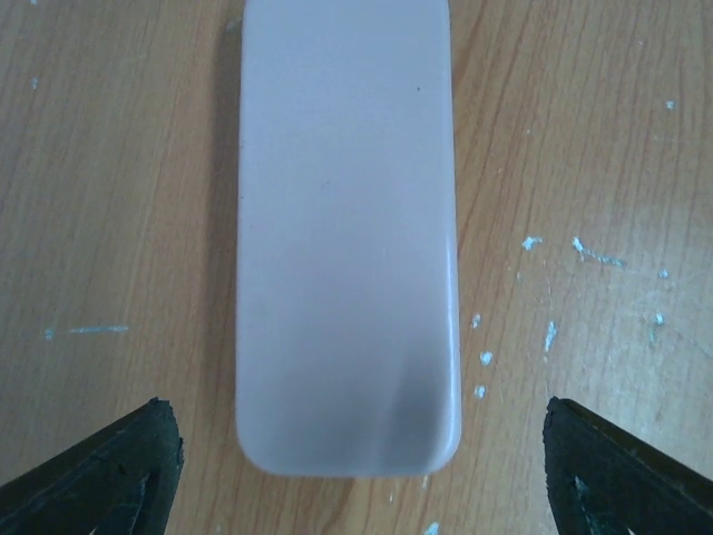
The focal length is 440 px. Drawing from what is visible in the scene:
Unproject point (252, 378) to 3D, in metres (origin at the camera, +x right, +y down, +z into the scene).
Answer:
(-0.030, 0.033, 0.131)

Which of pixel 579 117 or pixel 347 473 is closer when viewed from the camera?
pixel 347 473

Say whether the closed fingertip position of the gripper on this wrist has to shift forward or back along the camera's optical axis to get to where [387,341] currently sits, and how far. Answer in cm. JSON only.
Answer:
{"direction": "forward", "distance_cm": 3.5}

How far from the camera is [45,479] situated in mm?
61

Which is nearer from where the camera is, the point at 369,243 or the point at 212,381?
the point at 369,243

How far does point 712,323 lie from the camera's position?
0.155m

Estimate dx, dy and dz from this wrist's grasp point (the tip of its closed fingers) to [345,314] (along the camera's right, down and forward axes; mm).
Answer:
(-3, -21, 36)

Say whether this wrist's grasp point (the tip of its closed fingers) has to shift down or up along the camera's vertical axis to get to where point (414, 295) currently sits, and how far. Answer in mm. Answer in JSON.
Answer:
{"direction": "up", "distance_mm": 27}

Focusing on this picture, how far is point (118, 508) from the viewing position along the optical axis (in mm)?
82

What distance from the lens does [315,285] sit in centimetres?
13.2

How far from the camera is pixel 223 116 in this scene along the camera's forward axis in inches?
6.73

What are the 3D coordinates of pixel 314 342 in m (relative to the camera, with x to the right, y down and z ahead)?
(-0.011, 0.022, 0.131)

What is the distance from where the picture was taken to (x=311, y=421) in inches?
5.07

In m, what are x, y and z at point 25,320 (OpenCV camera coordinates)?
(-0.127, 0.020, 0.167)

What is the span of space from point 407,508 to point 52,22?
237 millimetres

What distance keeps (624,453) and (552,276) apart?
0.101m

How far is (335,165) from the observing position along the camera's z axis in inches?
5.35

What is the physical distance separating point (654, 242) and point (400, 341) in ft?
0.347

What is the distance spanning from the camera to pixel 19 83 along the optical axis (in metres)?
0.176

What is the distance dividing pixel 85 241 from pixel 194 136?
5.9 cm

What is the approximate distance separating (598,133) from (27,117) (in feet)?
0.740

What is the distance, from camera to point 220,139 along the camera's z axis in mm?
170

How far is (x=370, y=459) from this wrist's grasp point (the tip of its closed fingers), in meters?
0.038

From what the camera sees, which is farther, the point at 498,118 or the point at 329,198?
the point at 498,118

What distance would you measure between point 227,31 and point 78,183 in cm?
8.5
